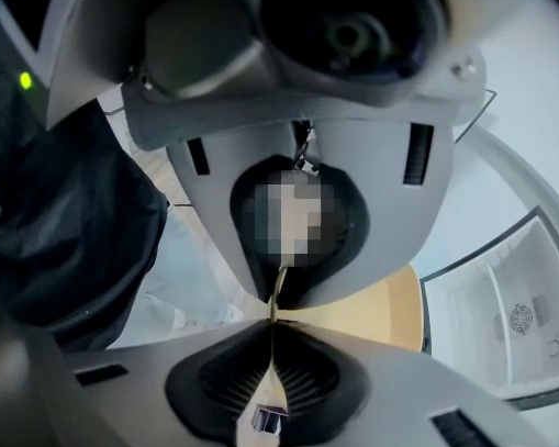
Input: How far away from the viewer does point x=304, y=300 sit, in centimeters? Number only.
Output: 8.6
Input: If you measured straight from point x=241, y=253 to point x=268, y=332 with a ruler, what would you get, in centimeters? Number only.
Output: 4.9
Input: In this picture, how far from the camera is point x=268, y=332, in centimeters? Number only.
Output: 8.3
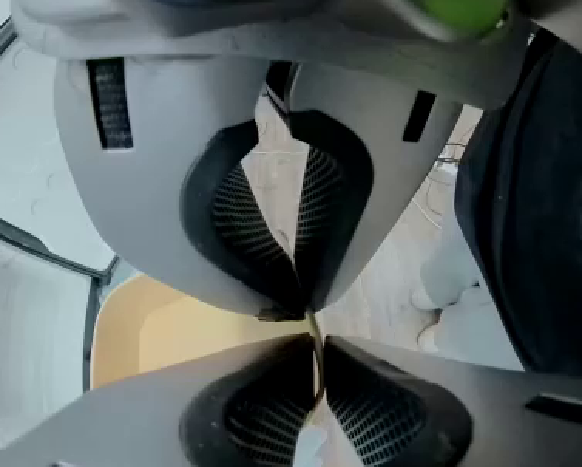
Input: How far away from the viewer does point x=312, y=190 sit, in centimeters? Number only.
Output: 10.2
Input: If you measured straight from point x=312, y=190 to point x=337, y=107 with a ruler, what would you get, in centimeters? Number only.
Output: 4.6
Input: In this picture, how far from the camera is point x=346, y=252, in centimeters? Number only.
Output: 9.9
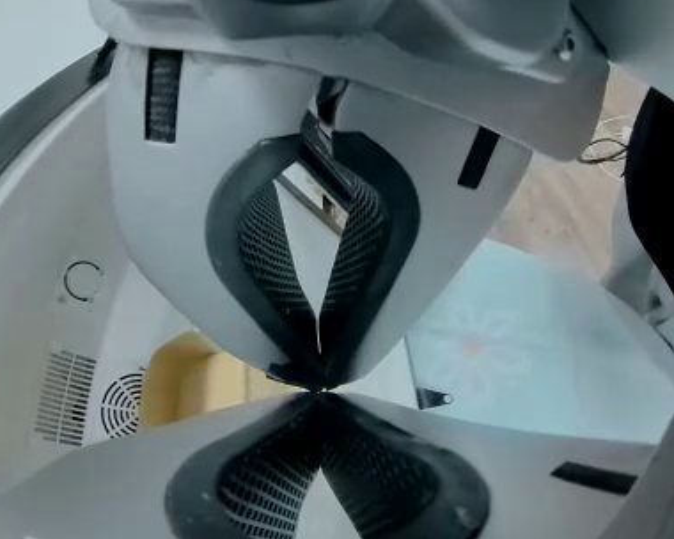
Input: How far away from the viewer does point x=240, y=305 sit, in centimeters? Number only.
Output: 8.6
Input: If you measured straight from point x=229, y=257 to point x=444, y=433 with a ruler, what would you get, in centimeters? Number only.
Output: 7.4
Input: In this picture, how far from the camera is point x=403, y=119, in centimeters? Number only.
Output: 6.2
